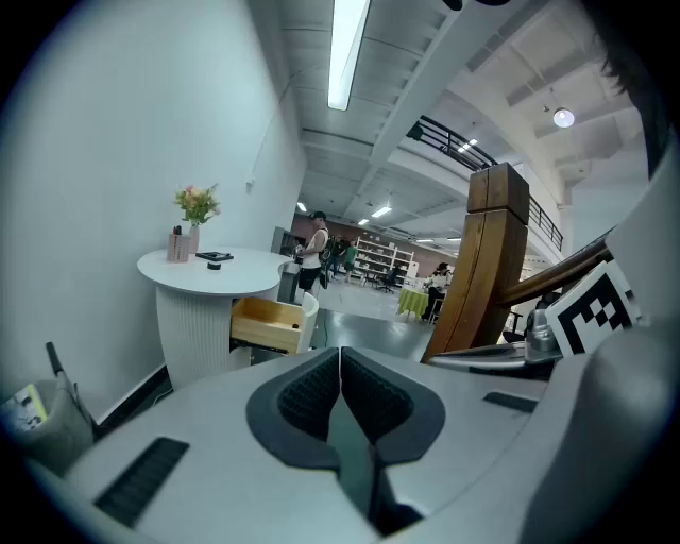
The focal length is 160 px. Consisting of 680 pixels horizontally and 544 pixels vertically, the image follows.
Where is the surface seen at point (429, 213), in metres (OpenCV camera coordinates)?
(2.488, -1.476, 3.968)

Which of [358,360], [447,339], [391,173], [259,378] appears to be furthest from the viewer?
[391,173]

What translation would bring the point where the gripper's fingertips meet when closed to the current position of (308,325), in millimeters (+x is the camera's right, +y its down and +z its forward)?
(-115, 154, 427)

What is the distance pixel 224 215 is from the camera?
1.011m

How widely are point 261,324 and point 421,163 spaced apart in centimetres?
300.4

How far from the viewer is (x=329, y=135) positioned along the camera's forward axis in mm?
2104

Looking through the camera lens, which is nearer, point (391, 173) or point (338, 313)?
point (338, 313)

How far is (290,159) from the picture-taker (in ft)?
6.738

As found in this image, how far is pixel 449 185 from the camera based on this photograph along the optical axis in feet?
7.571

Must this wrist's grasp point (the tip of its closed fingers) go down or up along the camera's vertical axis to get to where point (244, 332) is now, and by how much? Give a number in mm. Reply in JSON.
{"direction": "down", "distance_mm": 179}

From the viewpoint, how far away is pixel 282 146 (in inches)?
62.73

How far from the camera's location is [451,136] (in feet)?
7.000

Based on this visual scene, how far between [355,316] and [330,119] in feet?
9.819

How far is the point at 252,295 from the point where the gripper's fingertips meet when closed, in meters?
0.411

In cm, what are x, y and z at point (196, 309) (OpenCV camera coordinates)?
(-42.8, 12.9, 37.8)

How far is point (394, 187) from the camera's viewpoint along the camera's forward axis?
3.487m

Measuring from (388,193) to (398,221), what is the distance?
1.152 metres

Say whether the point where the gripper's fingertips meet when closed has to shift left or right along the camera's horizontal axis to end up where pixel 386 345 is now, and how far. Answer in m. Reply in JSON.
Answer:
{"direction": "right", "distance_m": 0.554}

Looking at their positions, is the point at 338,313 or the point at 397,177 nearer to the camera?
the point at 338,313

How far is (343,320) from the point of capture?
2.273 meters

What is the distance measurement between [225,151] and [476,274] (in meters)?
1.404

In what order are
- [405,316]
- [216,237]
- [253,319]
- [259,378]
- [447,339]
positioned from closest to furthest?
[259,378]
[447,339]
[253,319]
[216,237]
[405,316]

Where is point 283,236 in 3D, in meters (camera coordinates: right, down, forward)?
(-0.854, -0.460, 2.351)

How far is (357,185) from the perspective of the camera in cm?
383.3

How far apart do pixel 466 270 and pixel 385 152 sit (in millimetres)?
2268

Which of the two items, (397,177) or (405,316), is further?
(405,316)

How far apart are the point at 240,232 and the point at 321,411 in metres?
1.581
